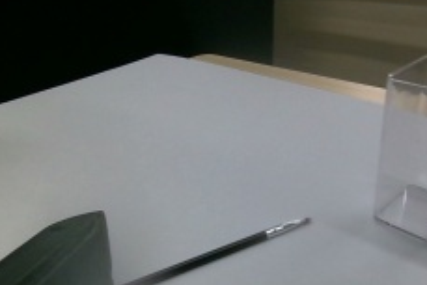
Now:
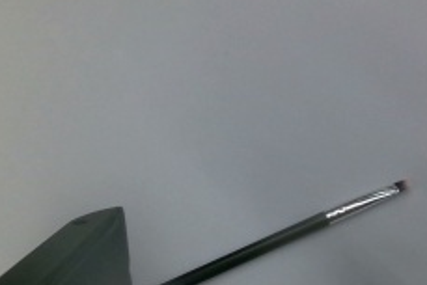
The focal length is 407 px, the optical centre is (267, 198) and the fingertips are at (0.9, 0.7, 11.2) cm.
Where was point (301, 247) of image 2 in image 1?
[250, 252]
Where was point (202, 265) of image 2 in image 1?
[178, 263]
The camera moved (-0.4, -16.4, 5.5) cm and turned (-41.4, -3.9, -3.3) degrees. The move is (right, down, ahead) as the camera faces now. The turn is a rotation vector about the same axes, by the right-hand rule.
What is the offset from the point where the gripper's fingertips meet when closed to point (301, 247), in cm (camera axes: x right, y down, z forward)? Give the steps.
Same point in image 1: (250, 252)
Lens distortion: small
Without the rotation = (250, 252) rotated by (41.4, 3.9, 3.3) degrees = (285, -75)
Shift in y = -75 - 247 = -322 px
Pixels from centre = -75 - 198 = -273 px
Depth = (focal length · move down - pixels from centre · move ahead) / shift = (407 · (-16.4) - (-273) · 5.5) / (-322) = (-6674.8 - (-1501.5)) / (-322) = -5173.3 / (-322) = 16.1 cm
Right of the camera = (x - centre x) · depth / focal length = (301 - 267) · 16.1 / 407 = 1.3 cm
Down from the camera = (y - centre y) · depth / focal length = (247 - 198) · 16.1 / 407 = 1.9 cm
From the fingertips = (right, down, depth) - fingertips = (1.3, 1.9, 16.1) - (0.9, 0.7, 11.2) = (0.4, 1.2, 4.9) cm
If I closed now, would that point be between the fingertips? no
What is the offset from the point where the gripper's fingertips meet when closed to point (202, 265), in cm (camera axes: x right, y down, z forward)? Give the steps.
Same point in image 1: (178, 263)
Lens distortion: small
Without the rotation = (178, 263) rotated by (41.4, 3.9, 3.3) degrees = (201, -64)
Shift in y = -64 - 265 = -329 px
Pixels from centre = -64 - 198 = -262 px
Depth = (focal length · move down - pixels from centre · move ahead) / shift = (407 · (-16.4) - (-262) · 5.5) / (-329) = (-6674.8 - (-1441)) / (-329) = -5233.8 / (-329) = 15.9 cm
Right of the camera = (x - centre x) · depth / focal length = (202 - 267) · 15.9 / 407 = -2.5 cm
Down from the camera = (y - centre y) · depth / focal length = (265 - 198) · 15.9 / 407 = 2.6 cm
From the fingertips = (right, down, depth) - fingertips = (-2.5, 2.6, 15.9) - (0.9, 0.7, 11.2) = (-3.4, 1.9, 4.7) cm
If I closed now, would that point be between the fingertips? no
